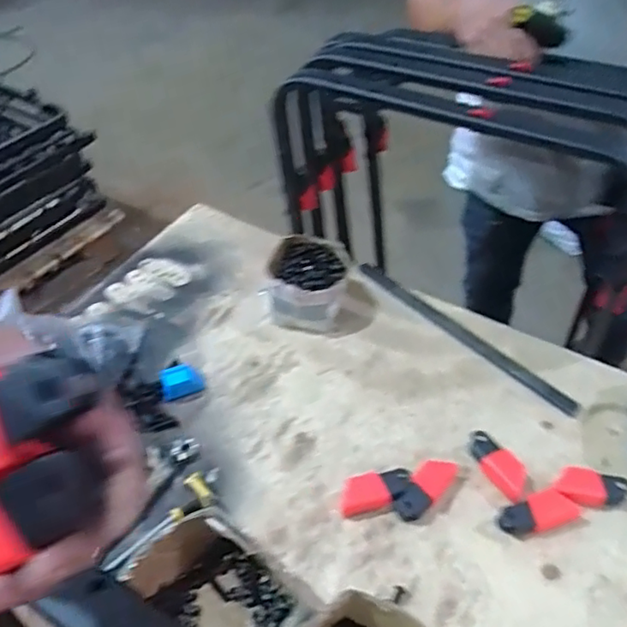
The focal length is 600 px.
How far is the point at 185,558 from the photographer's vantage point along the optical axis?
0.632m

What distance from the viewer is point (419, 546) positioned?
2.184 ft

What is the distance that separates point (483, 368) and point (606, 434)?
17.3cm

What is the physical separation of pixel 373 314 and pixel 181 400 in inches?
12.26

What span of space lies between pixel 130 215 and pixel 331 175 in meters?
1.586

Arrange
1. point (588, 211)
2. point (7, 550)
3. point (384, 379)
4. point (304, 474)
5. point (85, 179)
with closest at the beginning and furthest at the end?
point (7, 550) < point (304, 474) < point (384, 379) < point (588, 211) < point (85, 179)

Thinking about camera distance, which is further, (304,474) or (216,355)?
(216,355)

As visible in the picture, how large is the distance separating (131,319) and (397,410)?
42.7 centimetres

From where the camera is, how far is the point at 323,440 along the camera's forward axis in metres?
0.758

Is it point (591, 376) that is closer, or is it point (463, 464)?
point (463, 464)

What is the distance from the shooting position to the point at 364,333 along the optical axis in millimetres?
889

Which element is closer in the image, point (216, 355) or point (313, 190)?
point (216, 355)

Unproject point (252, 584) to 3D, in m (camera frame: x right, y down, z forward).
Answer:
(-0.064, 0.283, 0.630)

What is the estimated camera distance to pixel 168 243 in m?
1.022

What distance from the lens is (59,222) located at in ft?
7.223

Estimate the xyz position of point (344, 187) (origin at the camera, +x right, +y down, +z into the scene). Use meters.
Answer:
(0.057, -0.232, 1.110)

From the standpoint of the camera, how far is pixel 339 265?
89.6cm

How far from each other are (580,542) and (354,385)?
32.5cm

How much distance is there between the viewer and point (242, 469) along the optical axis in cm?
73.3

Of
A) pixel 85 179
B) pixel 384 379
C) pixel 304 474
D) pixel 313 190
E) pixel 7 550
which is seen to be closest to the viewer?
pixel 7 550

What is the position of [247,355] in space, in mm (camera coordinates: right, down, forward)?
(-93, 59, 859)

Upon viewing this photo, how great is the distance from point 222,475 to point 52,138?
168.4cm

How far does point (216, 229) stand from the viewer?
1.058 meters
